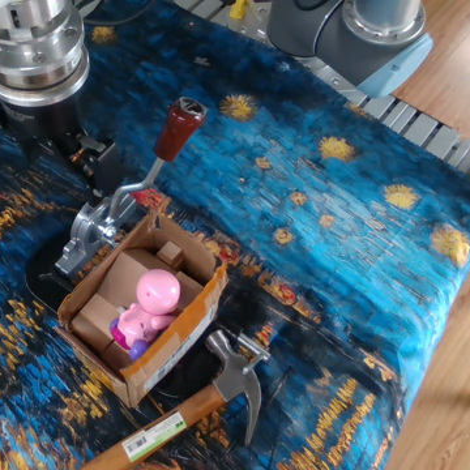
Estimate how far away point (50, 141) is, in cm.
55.9
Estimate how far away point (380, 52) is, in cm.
84.5
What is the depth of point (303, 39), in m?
0.944
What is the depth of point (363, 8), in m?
0.810
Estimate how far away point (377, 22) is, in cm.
81.1
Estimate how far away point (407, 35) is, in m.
0.825
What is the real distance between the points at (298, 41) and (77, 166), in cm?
53.9
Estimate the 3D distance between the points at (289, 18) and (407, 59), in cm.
19.8
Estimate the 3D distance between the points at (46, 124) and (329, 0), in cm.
56.6
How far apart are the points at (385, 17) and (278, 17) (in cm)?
20.5
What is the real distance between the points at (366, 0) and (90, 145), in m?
0.472
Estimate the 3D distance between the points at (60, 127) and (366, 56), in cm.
52.3
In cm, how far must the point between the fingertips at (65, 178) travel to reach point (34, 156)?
4.3
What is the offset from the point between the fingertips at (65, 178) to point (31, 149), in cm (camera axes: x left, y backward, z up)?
3.5, 0.5, 3.0
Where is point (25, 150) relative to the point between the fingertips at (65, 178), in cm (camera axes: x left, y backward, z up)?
4.0, 1.3, 2.8
